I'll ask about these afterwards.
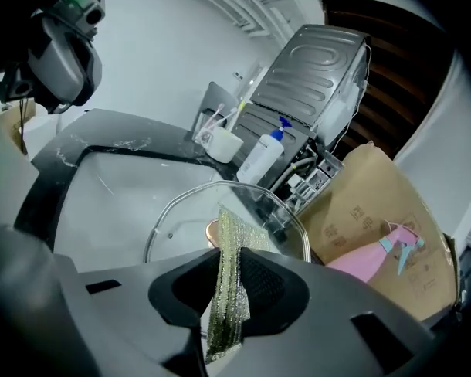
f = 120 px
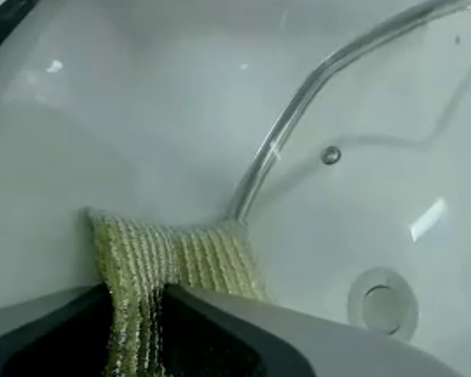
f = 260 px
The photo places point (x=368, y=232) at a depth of 0.21 m.
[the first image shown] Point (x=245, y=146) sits 0.72 m from the camera.
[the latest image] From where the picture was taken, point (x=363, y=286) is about 0.20 m away.
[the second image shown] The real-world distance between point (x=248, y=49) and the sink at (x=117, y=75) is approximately 0.10 m.
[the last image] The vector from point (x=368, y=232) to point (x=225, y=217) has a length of 0.12 m.
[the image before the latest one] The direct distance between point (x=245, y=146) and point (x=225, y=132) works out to 0.42 m.
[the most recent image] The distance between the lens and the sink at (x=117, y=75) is 0.17 m.
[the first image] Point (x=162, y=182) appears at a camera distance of 0.24 m.
